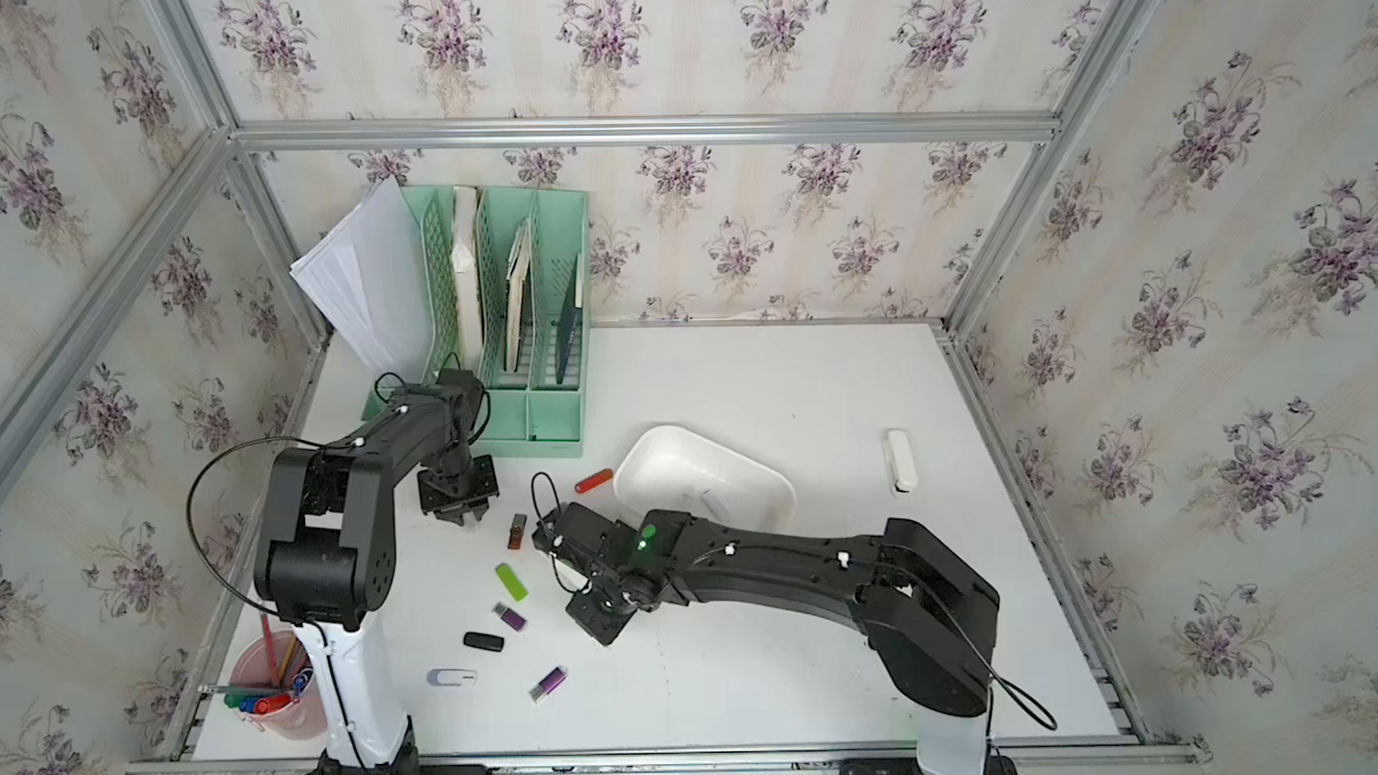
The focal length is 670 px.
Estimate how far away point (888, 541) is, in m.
0.501
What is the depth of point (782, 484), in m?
0.947
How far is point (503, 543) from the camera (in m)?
0.947
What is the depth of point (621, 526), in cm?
67.9
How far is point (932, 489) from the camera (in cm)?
99.3
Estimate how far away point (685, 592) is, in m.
0.601
